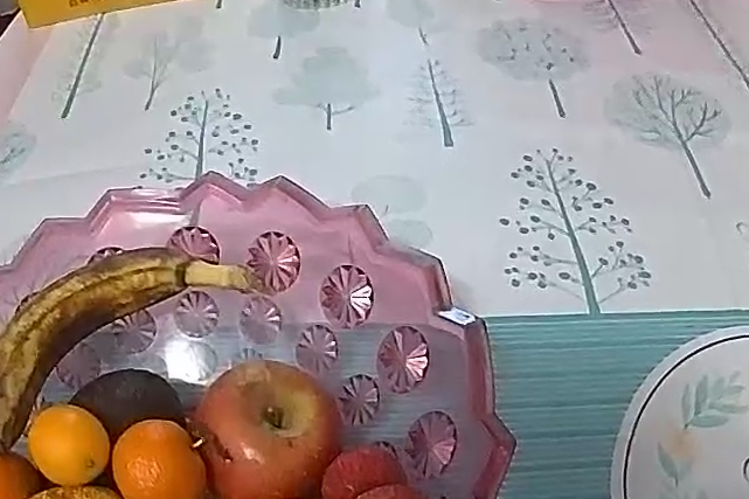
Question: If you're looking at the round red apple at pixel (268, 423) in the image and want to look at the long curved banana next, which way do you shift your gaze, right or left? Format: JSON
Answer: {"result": "left"}

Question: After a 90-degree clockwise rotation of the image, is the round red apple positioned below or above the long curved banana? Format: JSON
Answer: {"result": "below"}

